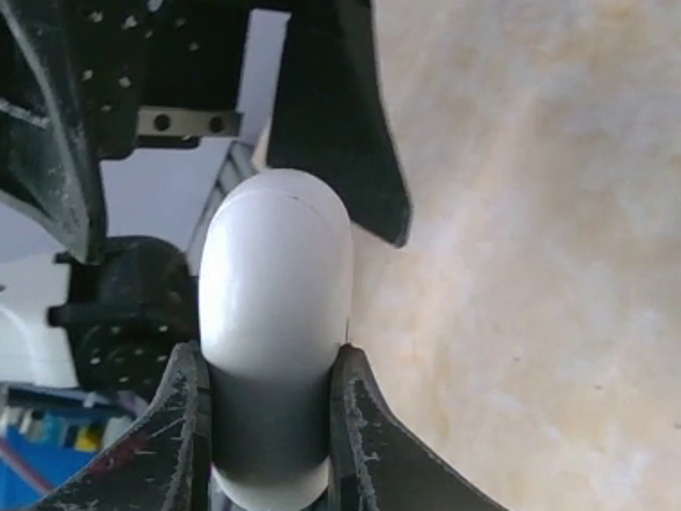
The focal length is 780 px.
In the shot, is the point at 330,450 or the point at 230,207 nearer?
the point at 330,450

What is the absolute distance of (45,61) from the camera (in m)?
0.170

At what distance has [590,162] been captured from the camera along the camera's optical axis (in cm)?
31.9

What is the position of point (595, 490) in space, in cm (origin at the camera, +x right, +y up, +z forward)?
(9.0, -8.3, 27.7)

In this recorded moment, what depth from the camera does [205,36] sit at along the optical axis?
25.4cm

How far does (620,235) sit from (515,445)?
3.69 inches

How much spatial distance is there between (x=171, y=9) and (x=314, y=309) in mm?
154

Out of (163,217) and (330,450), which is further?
(163,217)

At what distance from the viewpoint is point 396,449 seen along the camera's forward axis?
0.311ft

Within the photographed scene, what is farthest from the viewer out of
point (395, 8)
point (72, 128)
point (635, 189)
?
point (395, 8)

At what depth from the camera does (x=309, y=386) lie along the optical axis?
125 mm

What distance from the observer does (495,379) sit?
33.8 centimetres

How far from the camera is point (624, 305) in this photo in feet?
0.939

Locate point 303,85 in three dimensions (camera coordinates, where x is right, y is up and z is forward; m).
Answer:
(-0.012, 0.053, 0.243)

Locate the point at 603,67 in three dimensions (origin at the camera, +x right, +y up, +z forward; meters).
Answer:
(0.109, 0.078, 0.328)

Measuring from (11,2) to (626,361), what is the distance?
8.92 inches

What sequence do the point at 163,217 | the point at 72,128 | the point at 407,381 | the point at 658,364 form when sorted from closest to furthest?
the point at 72,128
the point at 658,364
the point at 407,381
the point at 163,217

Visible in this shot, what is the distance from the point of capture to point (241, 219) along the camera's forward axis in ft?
0.412

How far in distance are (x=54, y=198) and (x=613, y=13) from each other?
0.830 ft

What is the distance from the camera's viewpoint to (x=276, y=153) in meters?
0.258

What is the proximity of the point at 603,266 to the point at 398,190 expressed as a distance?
0.413 feet

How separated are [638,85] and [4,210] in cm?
59.0

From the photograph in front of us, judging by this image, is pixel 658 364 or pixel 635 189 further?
pixel 635 189
